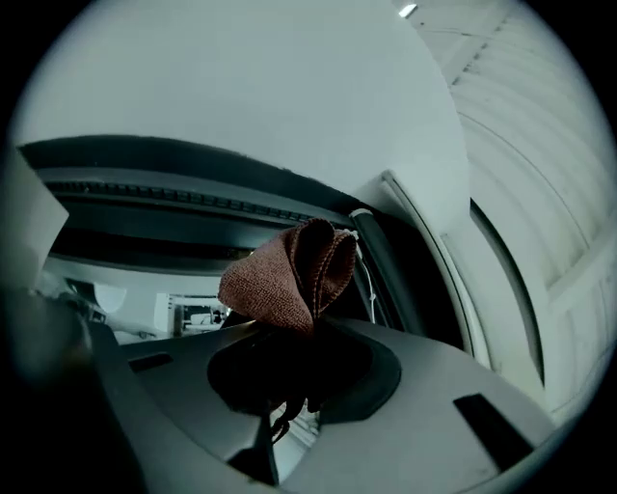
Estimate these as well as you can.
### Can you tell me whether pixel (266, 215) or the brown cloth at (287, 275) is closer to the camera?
brown cloth at (287, 275)

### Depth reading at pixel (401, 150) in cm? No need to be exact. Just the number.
18

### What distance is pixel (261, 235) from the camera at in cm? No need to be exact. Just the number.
20

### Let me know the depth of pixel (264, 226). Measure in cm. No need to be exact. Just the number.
19

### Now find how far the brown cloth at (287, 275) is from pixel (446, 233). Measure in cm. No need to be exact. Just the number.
86

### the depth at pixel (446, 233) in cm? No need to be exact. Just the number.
58

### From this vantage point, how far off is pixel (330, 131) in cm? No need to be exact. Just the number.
15

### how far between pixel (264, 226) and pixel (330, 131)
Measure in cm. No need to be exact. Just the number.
14

